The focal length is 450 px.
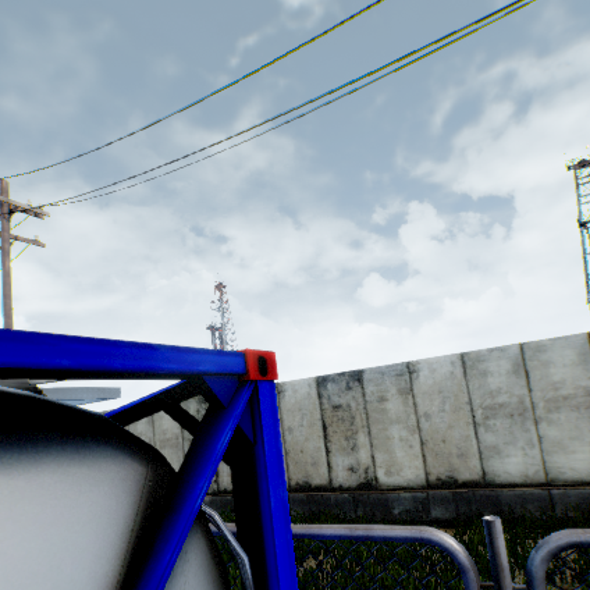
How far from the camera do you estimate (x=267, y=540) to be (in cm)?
172

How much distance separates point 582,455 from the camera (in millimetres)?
8406

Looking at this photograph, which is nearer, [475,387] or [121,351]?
[121,351]

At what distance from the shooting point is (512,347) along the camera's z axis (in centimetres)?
941

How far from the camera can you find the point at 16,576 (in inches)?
39.2

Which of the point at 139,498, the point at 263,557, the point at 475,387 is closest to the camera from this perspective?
the point at 139,498

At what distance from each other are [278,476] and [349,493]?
970 centimetres

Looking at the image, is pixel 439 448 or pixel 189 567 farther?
pixel 439 448

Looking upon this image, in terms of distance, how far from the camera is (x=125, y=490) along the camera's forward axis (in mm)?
1397

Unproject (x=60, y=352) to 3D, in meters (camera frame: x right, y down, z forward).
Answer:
(-0.61, 0.16, 1.15)

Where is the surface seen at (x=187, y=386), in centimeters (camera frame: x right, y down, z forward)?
(-50, 44, 202)

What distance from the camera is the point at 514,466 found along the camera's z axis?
8.92 metres

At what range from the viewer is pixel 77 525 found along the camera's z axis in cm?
119

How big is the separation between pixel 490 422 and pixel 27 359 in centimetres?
993

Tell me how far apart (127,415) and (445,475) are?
363 inches

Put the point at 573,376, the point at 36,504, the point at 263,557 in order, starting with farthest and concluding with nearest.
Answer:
the point at 573,376
the point at 263,557
the point at 36,504

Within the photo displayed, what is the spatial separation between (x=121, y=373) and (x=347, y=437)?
1022cm

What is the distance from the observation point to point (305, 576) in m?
6.92

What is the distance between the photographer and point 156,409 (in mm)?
2088

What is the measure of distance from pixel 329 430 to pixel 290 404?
1.33 metres

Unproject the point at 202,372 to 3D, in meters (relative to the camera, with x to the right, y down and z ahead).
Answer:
(-0.34, 0.29, 1.60)

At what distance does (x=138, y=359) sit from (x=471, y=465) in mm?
9743

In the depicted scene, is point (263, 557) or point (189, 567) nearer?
point (189, 567)
